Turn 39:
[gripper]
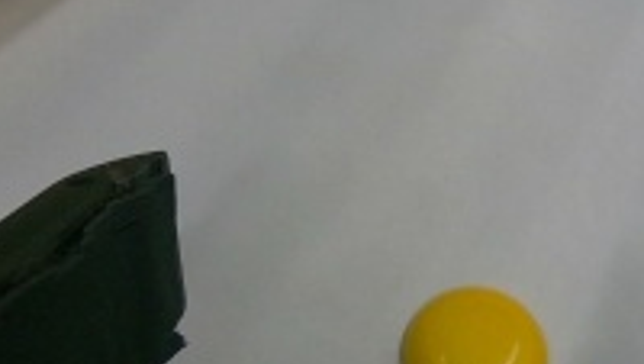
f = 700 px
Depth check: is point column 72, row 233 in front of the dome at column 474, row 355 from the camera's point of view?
yes

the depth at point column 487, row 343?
about 13.8 centimeters

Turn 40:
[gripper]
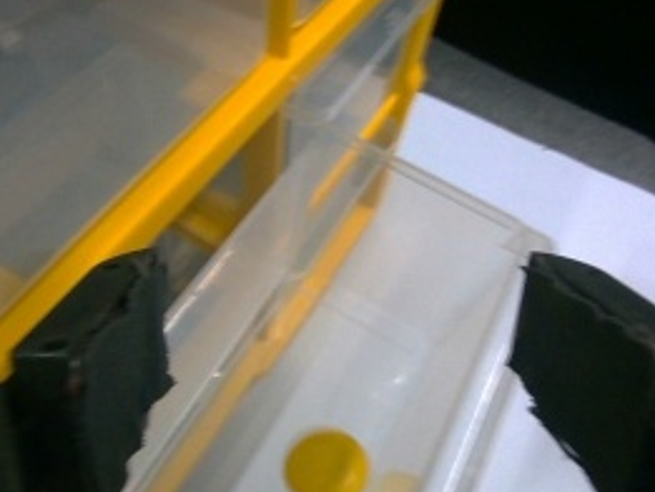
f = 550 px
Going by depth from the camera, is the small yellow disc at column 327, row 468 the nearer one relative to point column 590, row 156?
yes

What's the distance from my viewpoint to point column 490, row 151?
about 45.7 centimeters

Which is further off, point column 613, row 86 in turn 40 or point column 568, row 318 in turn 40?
point column 613, row 86 in turn 40

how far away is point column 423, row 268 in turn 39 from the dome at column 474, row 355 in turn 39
about 2.5 centimeters

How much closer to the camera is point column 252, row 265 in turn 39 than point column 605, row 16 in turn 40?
110.2 centimeters

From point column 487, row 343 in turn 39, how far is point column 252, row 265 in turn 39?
about 5.4 centimeters

